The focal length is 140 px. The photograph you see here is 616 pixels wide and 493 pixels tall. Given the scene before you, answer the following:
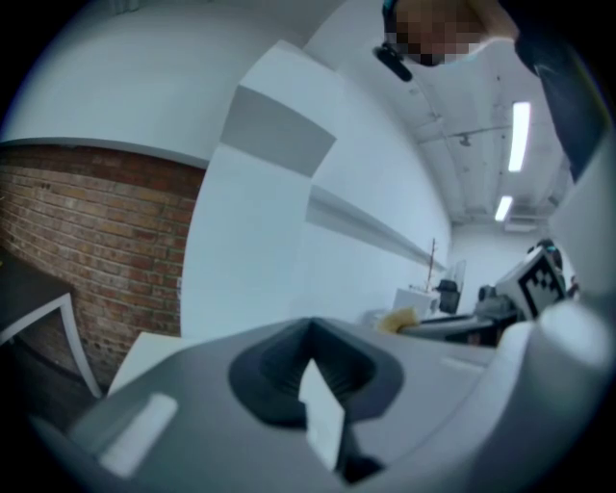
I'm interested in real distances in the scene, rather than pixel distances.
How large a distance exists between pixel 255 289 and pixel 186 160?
584mm

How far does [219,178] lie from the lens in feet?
1.376

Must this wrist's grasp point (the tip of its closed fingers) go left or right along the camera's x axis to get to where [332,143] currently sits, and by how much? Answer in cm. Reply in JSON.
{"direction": "right", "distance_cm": 8.6}

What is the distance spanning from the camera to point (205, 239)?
41.2cm

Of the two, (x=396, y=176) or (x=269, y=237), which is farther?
(x=396, y=176)

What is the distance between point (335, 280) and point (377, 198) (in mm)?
649

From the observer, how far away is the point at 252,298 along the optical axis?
19.74 inches

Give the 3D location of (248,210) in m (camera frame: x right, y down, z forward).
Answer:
(-0.212, -0.130, 0.480)

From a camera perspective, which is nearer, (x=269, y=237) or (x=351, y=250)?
(x=269, y=237)

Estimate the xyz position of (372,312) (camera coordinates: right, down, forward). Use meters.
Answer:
(0.603, 0.628, 1.256)

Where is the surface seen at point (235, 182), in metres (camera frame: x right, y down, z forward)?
(-0.256, -0.225, 0.447)

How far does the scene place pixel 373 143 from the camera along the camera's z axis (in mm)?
934

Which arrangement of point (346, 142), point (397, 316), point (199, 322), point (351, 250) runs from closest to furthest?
point (397, 316) < point (199, 322) < point (346, 142) < point (351, 250)

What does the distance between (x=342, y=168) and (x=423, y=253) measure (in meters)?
1.866

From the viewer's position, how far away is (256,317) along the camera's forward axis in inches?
20.04

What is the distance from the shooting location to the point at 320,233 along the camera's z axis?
2.862ft

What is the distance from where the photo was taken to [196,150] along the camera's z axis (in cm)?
39.6

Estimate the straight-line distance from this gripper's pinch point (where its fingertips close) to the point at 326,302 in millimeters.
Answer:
894

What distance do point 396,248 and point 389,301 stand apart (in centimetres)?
59.5

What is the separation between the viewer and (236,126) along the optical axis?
37.9 centimetres

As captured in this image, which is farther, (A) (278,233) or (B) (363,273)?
(B) (363,273)

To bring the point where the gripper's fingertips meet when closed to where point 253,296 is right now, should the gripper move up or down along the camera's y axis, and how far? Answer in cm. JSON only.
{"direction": "down", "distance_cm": 12.9}

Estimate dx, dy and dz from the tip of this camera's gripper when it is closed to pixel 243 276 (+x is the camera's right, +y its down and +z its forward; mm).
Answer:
(-238, 52, 373)

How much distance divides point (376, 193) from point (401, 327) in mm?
1006

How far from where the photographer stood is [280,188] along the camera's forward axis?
1.760ft

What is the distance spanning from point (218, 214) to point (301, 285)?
1.886 feet

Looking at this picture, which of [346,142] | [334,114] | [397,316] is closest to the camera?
[397,316]
